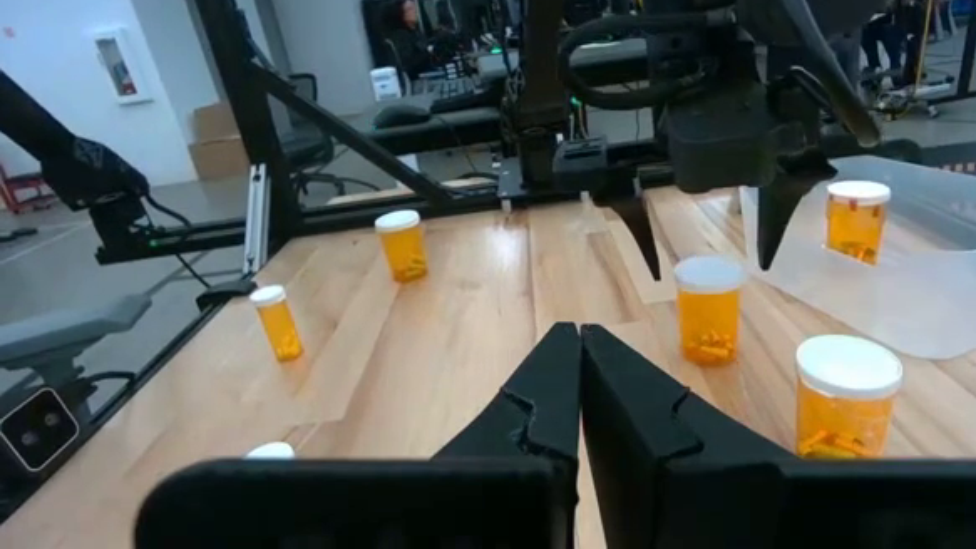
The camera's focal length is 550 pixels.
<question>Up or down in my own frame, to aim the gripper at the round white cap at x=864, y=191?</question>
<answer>down</answer>
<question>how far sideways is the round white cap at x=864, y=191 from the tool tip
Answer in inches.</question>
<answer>right 10</answer>
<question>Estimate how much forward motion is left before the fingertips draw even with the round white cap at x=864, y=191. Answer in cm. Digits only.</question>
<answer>33</answer>
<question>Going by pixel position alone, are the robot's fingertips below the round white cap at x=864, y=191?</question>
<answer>yes</answer>
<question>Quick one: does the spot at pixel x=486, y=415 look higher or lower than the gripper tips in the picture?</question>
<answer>lower</answer>
